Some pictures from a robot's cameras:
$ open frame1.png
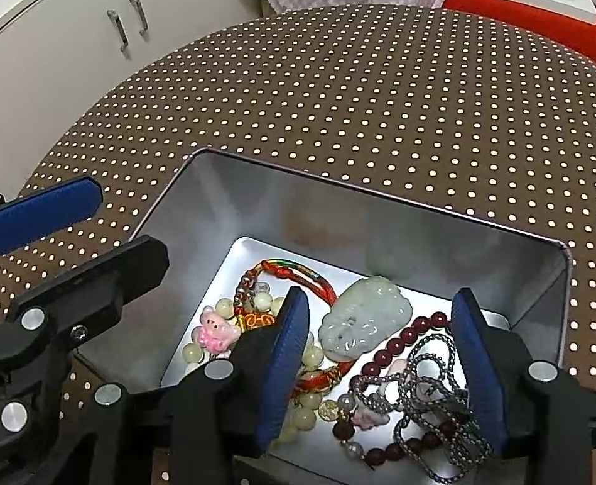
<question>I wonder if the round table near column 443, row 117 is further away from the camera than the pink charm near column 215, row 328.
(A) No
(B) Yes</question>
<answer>B</answer>
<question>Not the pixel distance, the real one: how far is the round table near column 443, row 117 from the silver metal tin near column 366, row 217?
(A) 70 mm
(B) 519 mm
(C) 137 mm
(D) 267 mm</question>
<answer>C</answer>
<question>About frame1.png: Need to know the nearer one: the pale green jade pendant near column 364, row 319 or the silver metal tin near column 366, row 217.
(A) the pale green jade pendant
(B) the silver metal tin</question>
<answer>B</answer>
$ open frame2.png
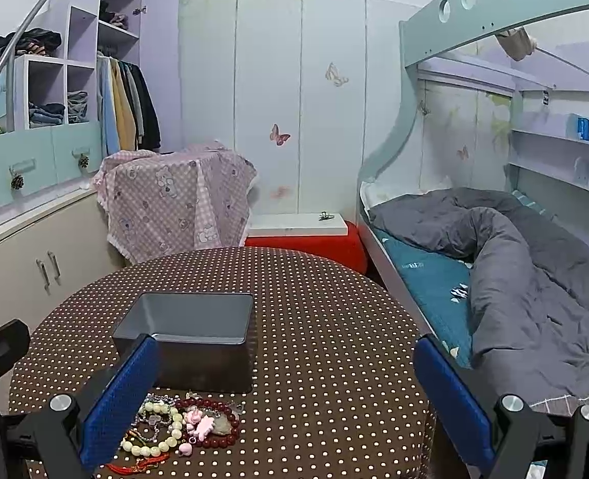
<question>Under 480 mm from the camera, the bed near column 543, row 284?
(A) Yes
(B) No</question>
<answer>B</answer>
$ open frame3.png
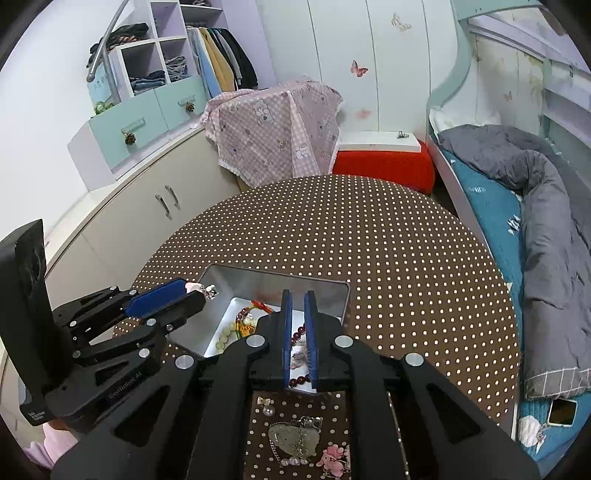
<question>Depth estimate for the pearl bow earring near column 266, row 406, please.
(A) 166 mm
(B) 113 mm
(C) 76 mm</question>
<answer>A</answer>
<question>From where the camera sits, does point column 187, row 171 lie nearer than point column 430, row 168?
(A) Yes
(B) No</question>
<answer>A</answer>
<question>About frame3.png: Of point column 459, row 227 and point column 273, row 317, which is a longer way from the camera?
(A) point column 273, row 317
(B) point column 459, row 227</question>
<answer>B</answer>
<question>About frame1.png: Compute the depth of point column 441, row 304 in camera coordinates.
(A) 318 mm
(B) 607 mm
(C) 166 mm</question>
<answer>C</answer>
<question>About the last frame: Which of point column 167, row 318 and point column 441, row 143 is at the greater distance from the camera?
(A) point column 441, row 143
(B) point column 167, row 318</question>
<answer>A</answer>
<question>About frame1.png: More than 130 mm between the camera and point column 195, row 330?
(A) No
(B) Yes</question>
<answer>B</answer>
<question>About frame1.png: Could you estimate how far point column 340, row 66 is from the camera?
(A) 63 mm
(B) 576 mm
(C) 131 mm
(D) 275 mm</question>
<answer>D</answer>
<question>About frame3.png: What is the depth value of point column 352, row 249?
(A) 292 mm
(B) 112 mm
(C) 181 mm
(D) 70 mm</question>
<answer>A</answer>
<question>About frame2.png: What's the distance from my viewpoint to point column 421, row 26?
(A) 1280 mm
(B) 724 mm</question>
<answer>A</answer>
